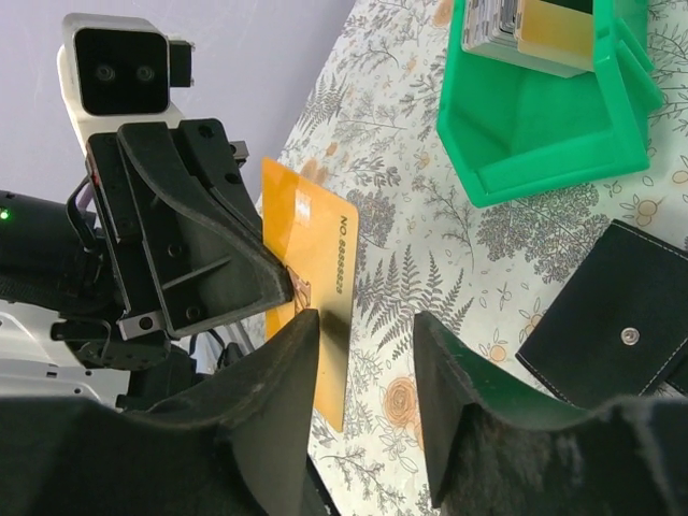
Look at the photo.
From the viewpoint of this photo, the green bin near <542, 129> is 34.8 centimetres away.
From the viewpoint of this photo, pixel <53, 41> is 60.1 centimetres away.
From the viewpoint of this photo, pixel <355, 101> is 59.7 centimetres away.
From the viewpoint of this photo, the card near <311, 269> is 15.1 centimetres away.
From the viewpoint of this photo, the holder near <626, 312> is 24.4 centimetres away.
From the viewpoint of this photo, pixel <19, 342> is 33.0 centimetres away.
